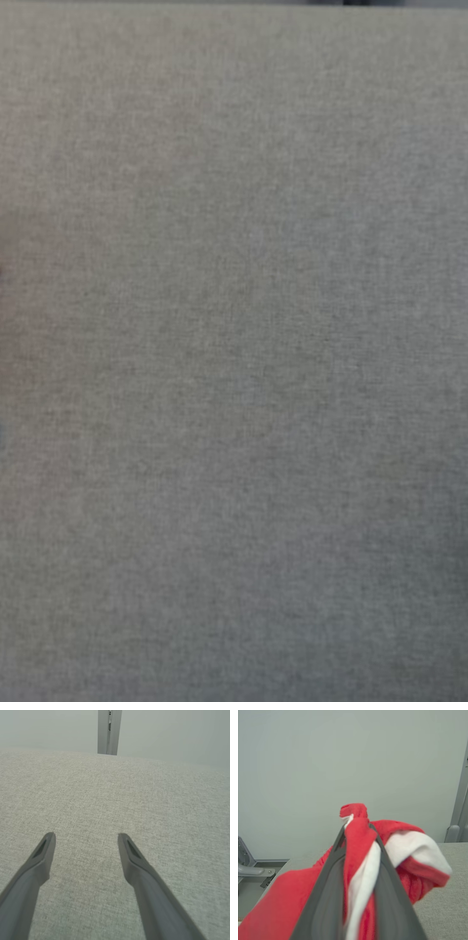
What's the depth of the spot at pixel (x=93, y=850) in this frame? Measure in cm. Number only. 13.8
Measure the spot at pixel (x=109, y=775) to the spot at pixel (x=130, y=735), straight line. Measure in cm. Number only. 38.6
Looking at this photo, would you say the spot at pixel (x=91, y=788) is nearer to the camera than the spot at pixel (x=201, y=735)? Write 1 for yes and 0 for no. 1
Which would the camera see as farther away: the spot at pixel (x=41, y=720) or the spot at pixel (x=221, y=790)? spot at pixel (x=41, y=720)
